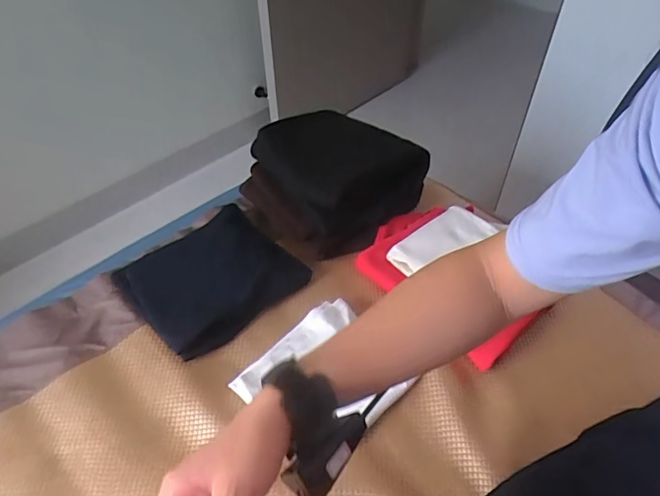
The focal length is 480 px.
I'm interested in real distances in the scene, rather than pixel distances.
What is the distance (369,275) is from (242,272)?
20.4 centimetres

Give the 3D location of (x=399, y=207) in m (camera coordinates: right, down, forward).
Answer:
(0.122, -0.070, 0.843)

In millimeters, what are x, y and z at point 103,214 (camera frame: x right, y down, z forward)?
(-777, -114, 1654)

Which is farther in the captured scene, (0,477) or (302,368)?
(0,477)

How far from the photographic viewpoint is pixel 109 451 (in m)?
0.61

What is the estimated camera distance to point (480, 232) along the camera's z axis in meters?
0.73

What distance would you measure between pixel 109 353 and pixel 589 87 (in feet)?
4.67

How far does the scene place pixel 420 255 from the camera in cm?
74.4

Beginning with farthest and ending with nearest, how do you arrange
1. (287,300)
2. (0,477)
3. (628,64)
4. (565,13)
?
(628,64)
(565,13)
(287,300)
(0,477)

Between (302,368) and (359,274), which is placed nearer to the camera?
(302,368)

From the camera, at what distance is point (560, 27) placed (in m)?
1.23

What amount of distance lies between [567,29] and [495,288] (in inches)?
45.84

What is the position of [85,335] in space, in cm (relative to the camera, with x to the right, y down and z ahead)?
(-36.9, 13.2, 72.6)

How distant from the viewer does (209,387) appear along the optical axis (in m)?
0.66

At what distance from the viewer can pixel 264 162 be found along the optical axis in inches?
32.03

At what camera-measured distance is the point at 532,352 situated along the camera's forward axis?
2.150ft

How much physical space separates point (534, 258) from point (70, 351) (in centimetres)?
64.5

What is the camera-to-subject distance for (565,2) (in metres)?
1.19

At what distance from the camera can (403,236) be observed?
0.80 meters

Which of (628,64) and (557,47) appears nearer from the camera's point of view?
(557,47)

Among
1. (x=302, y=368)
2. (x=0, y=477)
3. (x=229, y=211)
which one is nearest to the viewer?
(x=302, y=368)

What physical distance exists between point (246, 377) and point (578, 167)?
19.59 inches

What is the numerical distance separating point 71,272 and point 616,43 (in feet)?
6.20
